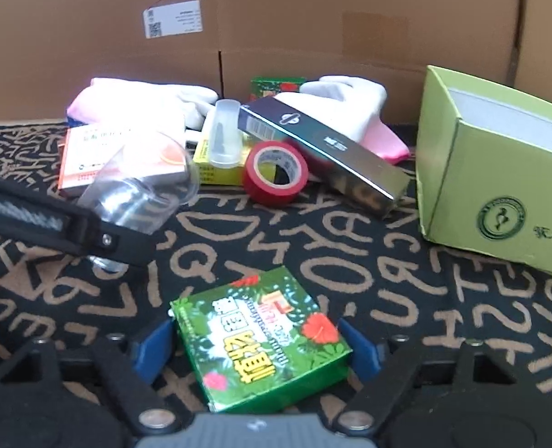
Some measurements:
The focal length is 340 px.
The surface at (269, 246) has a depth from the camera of 208 mm.
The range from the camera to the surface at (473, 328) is 156 mm.
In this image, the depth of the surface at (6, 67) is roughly 419 mm.
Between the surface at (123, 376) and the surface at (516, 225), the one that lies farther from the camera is the surface at (516, 225).
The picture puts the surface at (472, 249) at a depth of 200 mm.
